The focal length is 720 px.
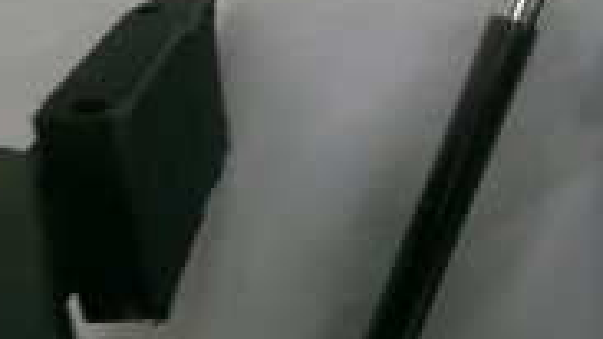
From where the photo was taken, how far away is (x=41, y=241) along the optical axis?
66 millimetres

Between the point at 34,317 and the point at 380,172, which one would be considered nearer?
the point at 34,317

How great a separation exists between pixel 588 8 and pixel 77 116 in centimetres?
7.4

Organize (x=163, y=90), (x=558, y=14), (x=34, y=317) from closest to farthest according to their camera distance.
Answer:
(x=34, y=317) → (x=163, y=90) → (x=558, y=14)

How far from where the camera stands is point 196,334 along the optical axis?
11.7 cm

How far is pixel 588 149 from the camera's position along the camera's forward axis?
10.6cm

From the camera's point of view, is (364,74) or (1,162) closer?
(1,162)

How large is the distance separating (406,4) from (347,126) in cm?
2.0

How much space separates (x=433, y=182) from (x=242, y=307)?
36mm

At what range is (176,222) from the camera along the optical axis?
85 mm

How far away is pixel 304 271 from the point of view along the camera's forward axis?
11.3cm

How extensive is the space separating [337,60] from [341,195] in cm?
2.1

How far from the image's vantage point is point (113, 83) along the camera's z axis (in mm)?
76

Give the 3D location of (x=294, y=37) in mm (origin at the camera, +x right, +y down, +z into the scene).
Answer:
(-1, -20, 107)

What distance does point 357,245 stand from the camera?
0.112m

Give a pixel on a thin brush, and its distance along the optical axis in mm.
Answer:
(459,143), 105 mm

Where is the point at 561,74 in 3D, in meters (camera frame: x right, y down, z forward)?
(0.040, -0.014, 0.104)

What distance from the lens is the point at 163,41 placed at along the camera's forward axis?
0.273ft
